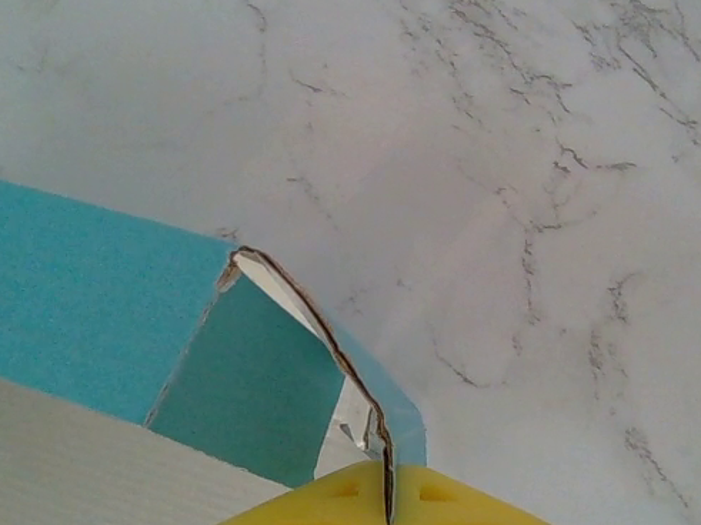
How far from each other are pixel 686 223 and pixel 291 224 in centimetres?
14.7

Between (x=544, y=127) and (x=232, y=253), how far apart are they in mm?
171

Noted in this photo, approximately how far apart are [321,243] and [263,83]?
73 mm

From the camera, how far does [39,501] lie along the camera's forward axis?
218mm

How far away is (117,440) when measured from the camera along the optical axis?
0.218 m

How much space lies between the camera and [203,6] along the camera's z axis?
0.248 meters

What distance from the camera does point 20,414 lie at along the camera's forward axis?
0.741 feet

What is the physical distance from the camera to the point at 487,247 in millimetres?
208

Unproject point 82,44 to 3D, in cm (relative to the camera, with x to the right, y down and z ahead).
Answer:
(-11.7, -9.5, 25.4)

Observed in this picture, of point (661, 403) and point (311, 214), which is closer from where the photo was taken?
point (661, 403)

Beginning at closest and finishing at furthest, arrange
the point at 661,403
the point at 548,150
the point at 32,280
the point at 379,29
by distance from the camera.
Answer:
the point at 32,280 < the point at 661,403 < the point at 548,150 < the point at 379,29

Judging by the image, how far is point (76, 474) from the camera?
21.8cm

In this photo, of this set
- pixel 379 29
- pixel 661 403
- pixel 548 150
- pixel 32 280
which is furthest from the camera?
pixel 379 29

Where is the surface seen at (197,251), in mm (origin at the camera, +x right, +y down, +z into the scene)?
(-21, -1, 79)

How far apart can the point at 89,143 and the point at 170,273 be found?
19.4 cm

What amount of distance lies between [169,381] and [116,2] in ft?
0.788

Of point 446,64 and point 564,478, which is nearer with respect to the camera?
point 564,478

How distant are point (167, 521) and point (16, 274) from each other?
0.160 metres

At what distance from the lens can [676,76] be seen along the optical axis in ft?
0.684

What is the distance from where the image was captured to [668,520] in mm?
180

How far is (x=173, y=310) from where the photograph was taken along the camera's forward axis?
0.245ft

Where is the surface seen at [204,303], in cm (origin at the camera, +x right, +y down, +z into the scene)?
(-1.9, 0.5, 7.5)

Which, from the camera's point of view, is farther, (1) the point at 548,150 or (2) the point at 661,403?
(1) the point at 548,150
